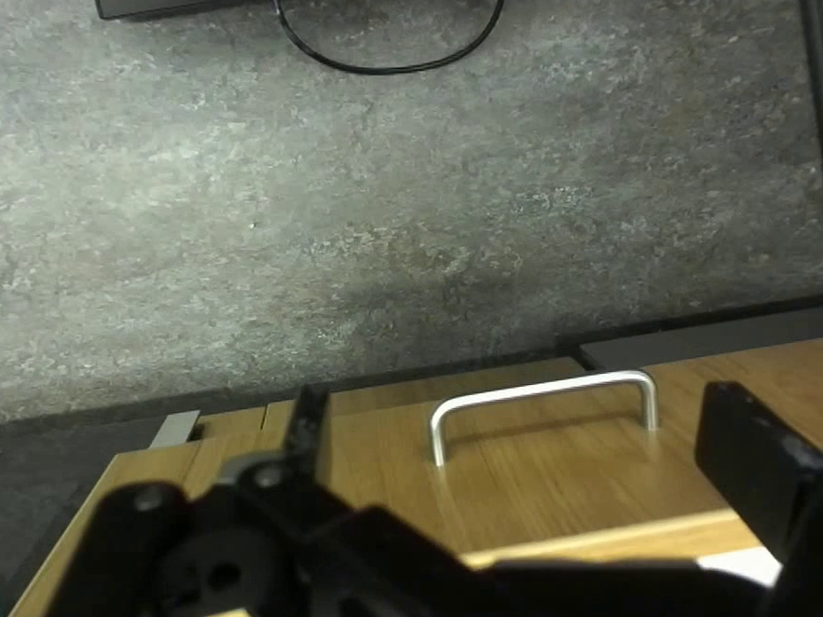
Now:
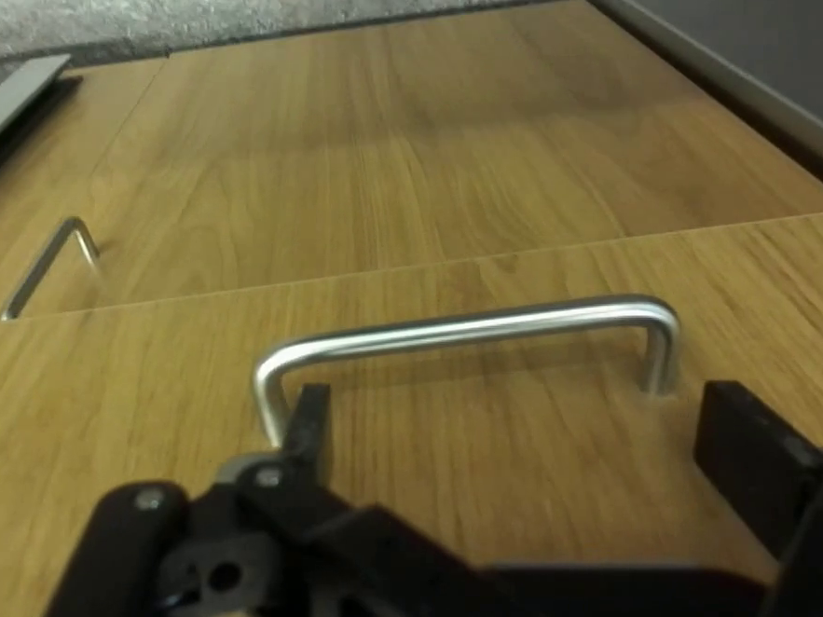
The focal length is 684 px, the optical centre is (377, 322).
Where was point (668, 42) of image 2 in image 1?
hidden
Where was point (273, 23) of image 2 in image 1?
[339, 373]
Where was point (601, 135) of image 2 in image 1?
hidden
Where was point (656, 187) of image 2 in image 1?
hidden
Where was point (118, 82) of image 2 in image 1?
[237, 430]
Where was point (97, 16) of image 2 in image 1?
[207, 373]
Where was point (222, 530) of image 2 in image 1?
on the gripper
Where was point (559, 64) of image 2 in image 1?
hidden
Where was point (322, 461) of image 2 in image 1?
on the gripper
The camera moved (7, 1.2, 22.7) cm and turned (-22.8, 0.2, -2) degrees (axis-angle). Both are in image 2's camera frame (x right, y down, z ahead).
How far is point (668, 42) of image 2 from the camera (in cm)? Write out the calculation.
Same point in image 1: hidden, so can't triangulate
Estimated depth ≈ 56.2 cm
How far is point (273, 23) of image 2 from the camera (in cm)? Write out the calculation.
Same point in image 1: (339, 373)
Lens distortion: small
Corrected for the turn = (339, 373) rotated by (22.8, -0.2, 2) degrees = (338, 91)
Disparity in y = 91 − 23 = 68 px
Pixels from centre = 91 − 322 = -231 px
Depth = (focal length × move down − pixels from centre × move ahead) ÷ disparity = (684 × 1.2 − (-231) × 22.7) ÷ 68 = (820.8 − (-5243.7)) ÷ 68 = 6064.5 ÷ 68 = 89.2 cm
